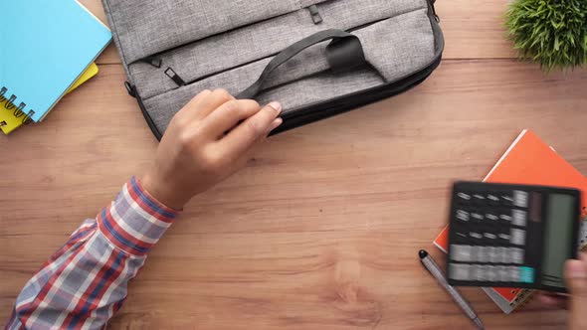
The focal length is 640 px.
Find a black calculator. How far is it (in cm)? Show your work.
Pixel: (511, 235)
Edges: (449, 240), (578, 230)
Apparent size = sqrt((578 - 449)^2 + (240 - 230)^2) = 129 px
True size ≈ 15.0 cm
Depth = focal length * true size / apparent size = 640 * 15.0 / 129 = 74.4 cm
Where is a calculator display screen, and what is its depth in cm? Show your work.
Pixel: (557, 238)
Edges: (551, 285), (562, 195)
Apparent size = sqrt((562 - 551)^2 + (285 - 195)^2) = 91 px
True size ≈ 10.4 cm
Depth = focal length * true size / apparent size = 640 * 10.4 / 91 = 73.1 cm
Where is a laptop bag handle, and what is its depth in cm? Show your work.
Pixel: (335, 56)
Edges: (237, 95), (360, 42)
Apparent size = sqrt((360 - 237)^2 + (95 - 42)^2) = 134 px
True size ≈ 16.1 cm
Depth = focal length * true size / apparent size = 640 * 16.1 / 134 = 76.9 cm
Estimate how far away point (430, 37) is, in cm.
78.5
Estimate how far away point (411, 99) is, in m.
0.826
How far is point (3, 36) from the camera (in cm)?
80.0
